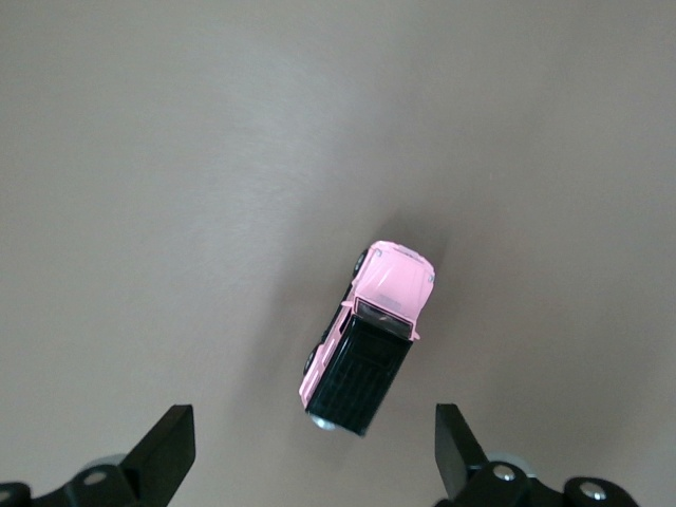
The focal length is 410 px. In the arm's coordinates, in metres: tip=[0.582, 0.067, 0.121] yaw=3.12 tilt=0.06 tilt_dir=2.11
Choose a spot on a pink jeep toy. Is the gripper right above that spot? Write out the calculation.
Pink jeep toy: at (355, 361)
Spot straight below the gripper: (321, 318)
Error right in the image ≈ 0.021 m
Error up in the image ≈ -0.014 m
Image right, in the arm's axes = (cos(yaw), sin(yaw)) = (cos(3.12), sin(3.12)) = (-1.000, 0.022)
Image up, in the arm's axes = (-sin(yaw), cos(yaw)) = (-0.022, -1.000)
Move = error right · image right + error up · image up = 0.021 · (-1.000, 0.022) + (-0.014) · (-0.022, -1.000) = (-0.021, 0.014) m
Goal = tip + move = (0.582, 0.067) + (-0.021, 0.014) = (0.561, 0.081) m
Length of the move = √((-0.021)² + 0.014²) = 0.025 m
Lined up (within 0.02 m)? 0.025 ≥ 0.02, so no
